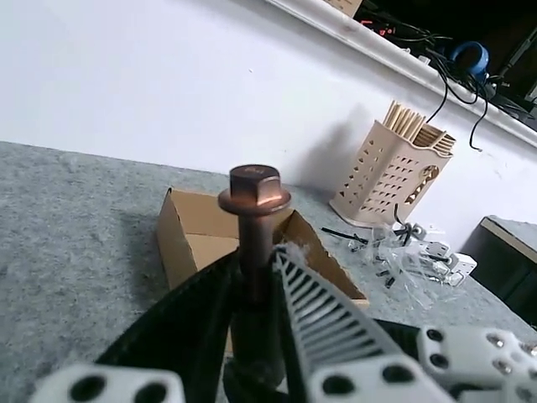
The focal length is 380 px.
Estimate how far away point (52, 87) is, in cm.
39.4
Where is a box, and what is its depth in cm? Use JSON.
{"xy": [196, 232], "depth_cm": 39.2}
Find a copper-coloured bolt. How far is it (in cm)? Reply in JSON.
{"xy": [254, 196], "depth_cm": 11.3}
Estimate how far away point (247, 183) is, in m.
0.113
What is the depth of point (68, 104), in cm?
41.0
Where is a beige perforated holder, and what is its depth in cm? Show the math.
Location: (394, 171)
Edge pixels: (364, 225), (410, 143)
Size in pixels = √((410 − 364)² + (225 − 143)²) = 94 px
True size ≈ 15.2 cm
Distance = focal length × true size ÷ size in pixels = 380 × 15.2 ÷ 94 = 61.4 cm
